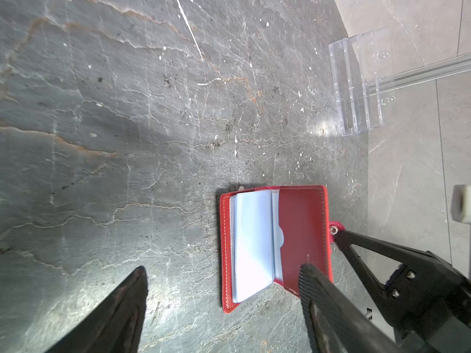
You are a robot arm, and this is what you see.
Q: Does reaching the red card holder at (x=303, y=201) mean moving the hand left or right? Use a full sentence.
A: In the photo, the red card holder is found to the right of the gripper.
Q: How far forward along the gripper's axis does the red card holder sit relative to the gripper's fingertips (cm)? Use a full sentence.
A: For the fingertips to be even with the red card holder, the arm must advance 10.2 centimetres.
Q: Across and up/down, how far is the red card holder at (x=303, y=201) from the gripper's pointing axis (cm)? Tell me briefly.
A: It's 8.1 centimetres right and 3.1 centimetres down.
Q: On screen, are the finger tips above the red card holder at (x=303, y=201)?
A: No.
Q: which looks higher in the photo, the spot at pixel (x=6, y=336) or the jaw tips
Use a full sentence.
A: The jaw tips are higher in the photo.
